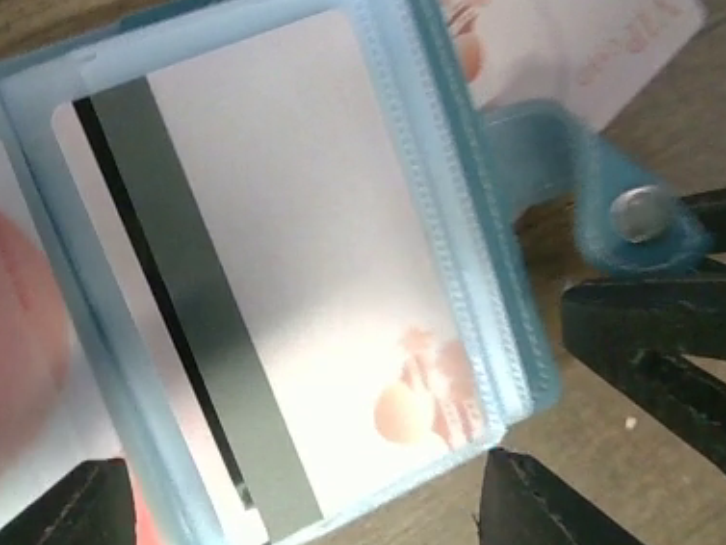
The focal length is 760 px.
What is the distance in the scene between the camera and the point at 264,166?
0.128m

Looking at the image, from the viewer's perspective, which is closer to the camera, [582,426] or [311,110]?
[311,110]

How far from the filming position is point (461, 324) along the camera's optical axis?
0.147 metres

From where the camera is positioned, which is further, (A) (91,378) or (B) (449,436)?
(B) (449,436)

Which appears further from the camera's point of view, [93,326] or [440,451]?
[440,451]

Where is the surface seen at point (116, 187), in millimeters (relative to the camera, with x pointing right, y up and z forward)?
(-40, 14, 120)

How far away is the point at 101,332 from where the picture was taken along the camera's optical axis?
122mm

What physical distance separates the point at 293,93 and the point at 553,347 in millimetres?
84

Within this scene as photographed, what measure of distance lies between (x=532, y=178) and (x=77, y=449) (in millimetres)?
99

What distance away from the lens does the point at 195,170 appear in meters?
0.124

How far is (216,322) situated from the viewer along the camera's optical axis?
129mm

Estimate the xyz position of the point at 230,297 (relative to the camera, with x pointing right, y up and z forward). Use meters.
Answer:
(-0.023, -0.004, 0.129)

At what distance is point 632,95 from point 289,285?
3.63 inches

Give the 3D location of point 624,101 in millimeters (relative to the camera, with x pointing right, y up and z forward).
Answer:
(58, 38, 170)

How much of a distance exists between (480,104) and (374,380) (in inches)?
2.38

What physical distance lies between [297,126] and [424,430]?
2.46 inches

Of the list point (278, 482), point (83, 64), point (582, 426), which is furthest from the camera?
point (582, 426)

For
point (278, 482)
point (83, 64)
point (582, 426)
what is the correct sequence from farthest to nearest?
point (582, 426) > point (278, 482) > point (83, 64)

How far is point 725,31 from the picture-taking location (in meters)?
0.179

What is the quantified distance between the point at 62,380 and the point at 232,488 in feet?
0.119

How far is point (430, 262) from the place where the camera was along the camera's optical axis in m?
0.143

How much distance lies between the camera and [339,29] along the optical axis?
0.131 m

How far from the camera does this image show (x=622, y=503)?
18.6cm
